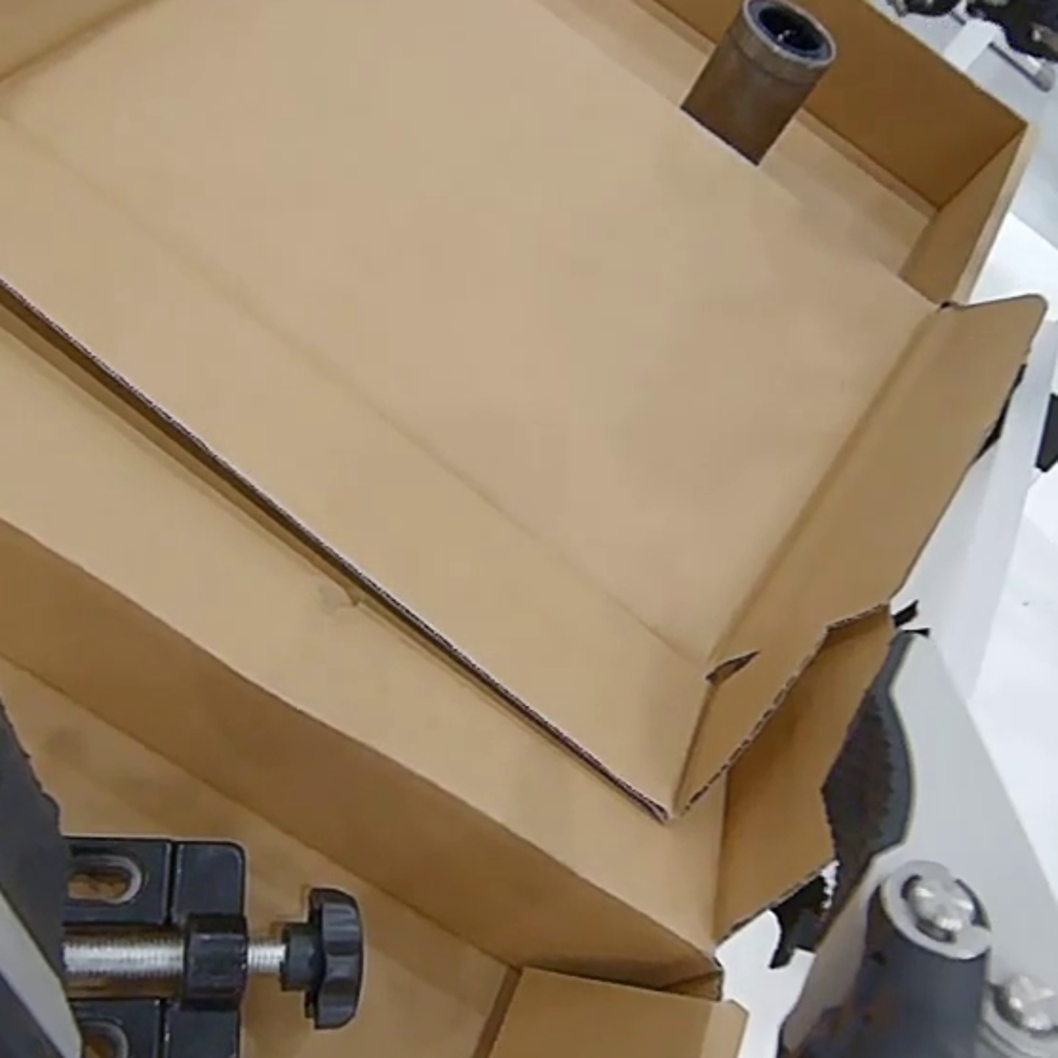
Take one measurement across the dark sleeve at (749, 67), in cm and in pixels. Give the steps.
Physical size ~ 5.0 cm
Opposite edges: (716, 45), (803, 103)
Size in pixels = sqrt((803 - 716)**2 + (103 - 45)**2) = 105 px
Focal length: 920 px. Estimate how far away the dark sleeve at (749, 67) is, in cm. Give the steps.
Distance from the camera = focal length * physical size / size in pixels = 920 * 5.0 / 105 = 43.8 cm
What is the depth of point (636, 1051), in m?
0.21
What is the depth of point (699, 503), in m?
0.30
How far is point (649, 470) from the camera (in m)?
0.30
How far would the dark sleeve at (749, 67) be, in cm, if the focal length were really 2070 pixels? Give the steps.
Distance from the camera = focal length * physical size / size in pixels = 2070 * 5.0 / 105 = 98.6 cm
